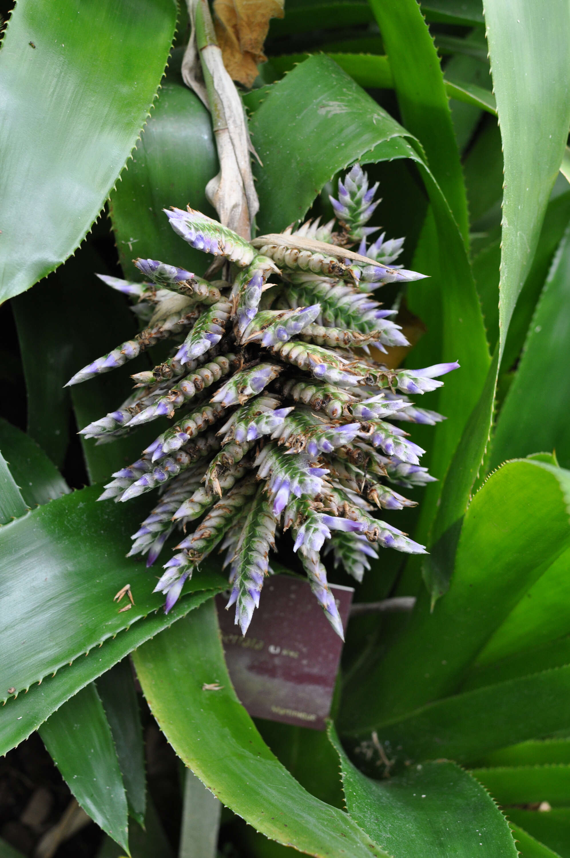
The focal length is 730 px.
- the plant label tag at x=285, y=652 how wide
Report lengths in meters. Answer in a sentence.
- Side to side, the width of the plant label tag at x=285, y=652 is about 0.07 metres.
- Quick one: depth of the plant label tag at x=285, y=652? Report lengths in meters. Answer in a sentence.
- Seen from the camera, the plant label tag at x=285, y=652 lies at a depth of 0.34 metres.
- How far back from the lens is the small dried twig at x=384, y=606? Report lengths in meters. Answer in a sentence.
- The depth of the small dried twig at x=384, y=606 is 0.38 metres.
